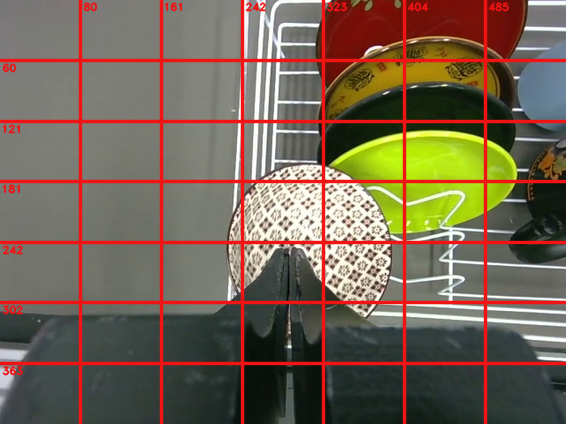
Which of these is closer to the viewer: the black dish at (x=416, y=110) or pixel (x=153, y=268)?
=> black dish at (x=416, y=110)
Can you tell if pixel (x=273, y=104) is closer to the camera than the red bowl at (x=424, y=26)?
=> No.
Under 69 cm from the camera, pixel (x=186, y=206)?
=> Yes.
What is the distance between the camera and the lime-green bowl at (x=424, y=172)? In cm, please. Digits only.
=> 25.2
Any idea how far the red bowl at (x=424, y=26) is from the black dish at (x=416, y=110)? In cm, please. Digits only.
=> 8.9
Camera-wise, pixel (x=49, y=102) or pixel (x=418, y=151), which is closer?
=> pixel (x=418, y=151)
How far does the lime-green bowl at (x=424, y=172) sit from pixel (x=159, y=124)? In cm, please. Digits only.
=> 27.4
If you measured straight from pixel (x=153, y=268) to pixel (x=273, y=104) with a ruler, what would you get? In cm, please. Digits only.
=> 21.4
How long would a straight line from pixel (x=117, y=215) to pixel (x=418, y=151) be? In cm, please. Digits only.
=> 30.6
